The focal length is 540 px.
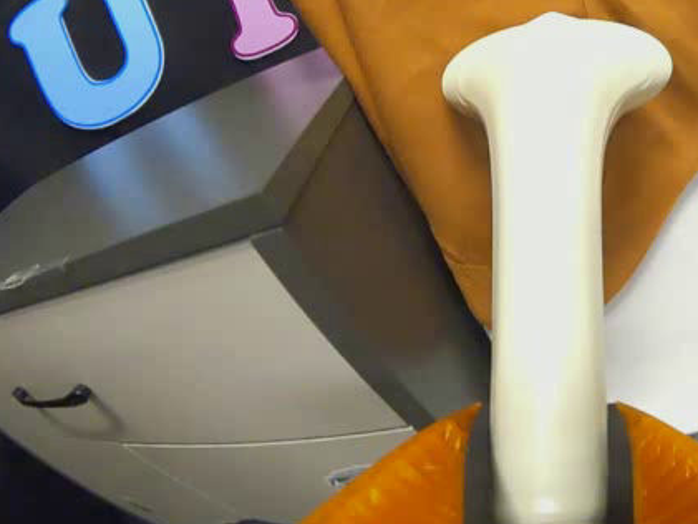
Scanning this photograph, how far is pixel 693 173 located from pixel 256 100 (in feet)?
0.972

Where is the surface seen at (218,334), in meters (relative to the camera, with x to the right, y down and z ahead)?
(-0.064, 0.040, 0.254)

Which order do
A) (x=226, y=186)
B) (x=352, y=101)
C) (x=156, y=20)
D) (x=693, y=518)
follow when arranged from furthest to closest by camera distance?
(x=156, y=20), (x=352, y=101), (x=226, y=186), (x=693, y=518)

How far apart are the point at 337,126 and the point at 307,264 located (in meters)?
0.096

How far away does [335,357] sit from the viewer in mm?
253

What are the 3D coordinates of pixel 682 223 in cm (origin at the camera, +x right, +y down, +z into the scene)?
(20.6, -2.4, 29.2)

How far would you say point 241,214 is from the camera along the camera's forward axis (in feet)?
0.651

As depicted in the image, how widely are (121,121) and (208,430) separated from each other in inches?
29.81

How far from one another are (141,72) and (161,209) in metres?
0.754

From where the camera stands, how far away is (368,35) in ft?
0.895

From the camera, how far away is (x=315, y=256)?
0.729 ft

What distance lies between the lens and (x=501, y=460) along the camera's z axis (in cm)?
11.8

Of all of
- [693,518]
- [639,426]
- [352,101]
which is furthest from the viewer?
[352,101]

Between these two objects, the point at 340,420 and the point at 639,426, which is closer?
the point at 639,426

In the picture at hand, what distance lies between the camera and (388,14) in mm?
264

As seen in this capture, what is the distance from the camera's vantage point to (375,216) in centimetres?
29.0

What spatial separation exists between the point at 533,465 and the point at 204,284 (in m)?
0.159

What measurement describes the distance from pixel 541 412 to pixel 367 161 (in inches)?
8.37

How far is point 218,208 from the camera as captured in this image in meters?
0.200

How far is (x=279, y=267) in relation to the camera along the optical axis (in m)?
0.214

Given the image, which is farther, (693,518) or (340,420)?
(340,420)

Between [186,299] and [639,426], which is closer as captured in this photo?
[639,426]

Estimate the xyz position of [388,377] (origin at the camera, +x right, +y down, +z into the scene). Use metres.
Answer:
(0.016, 0.064, 0.263)
